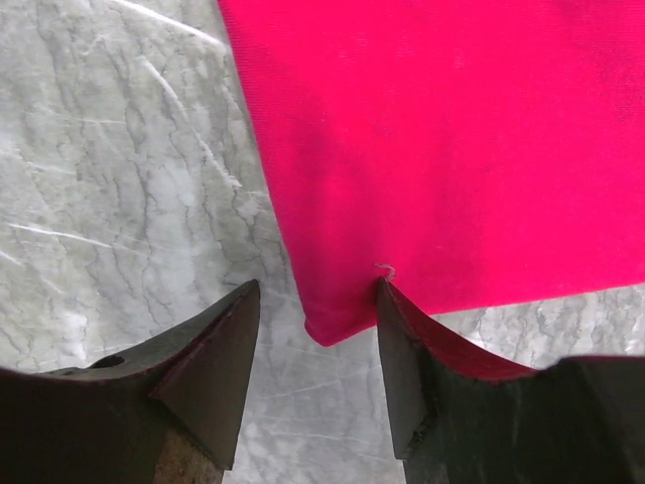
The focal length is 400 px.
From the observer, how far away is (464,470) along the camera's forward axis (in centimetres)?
6.2

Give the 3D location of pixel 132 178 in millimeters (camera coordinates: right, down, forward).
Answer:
(-64, -20, 128)

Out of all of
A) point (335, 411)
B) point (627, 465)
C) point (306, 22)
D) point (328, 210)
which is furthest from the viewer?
point (335, 411)

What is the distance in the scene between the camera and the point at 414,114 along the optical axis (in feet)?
0.401

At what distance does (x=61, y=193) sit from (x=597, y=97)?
175 mm

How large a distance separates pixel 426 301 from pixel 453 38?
0.300 ft

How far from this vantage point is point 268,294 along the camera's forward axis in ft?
0.503

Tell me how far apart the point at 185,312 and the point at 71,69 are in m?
0.088

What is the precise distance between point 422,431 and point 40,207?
13.3cm

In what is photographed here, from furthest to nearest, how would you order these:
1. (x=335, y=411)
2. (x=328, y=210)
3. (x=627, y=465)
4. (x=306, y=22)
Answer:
(x=335, y=411), (x=328, y=210), (x=306, y=22), (x=627, y=465)

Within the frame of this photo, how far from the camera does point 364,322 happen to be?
0.157 meters

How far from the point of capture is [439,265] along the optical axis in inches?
5.78

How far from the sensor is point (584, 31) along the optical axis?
0.117m

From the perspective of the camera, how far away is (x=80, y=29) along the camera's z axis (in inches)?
4.30

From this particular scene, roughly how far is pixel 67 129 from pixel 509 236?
150 mm

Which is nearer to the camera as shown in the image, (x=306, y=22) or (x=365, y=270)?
(x=306, y=22)

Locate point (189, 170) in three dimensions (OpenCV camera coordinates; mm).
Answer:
(-46, -23, 130)

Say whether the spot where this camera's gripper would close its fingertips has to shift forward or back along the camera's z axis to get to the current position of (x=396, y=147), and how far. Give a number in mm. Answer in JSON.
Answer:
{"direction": "back", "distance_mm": 23}

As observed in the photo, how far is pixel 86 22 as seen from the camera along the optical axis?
10.9 centimetres

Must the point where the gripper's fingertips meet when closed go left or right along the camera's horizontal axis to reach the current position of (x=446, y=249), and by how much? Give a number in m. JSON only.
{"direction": "right", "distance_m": 0.048}

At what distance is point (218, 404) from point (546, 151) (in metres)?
0.126

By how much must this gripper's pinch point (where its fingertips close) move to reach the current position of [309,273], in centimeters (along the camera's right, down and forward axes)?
(-0.2, -0.6, -0.5)

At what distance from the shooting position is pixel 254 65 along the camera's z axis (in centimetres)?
11.5

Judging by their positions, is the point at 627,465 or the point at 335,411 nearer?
the point at 627,465

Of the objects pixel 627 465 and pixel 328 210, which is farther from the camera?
pixel 328 210

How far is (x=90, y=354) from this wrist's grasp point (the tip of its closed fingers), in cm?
9.4

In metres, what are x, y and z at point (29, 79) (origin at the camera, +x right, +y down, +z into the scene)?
(-0.086, -0.046, 0.113)
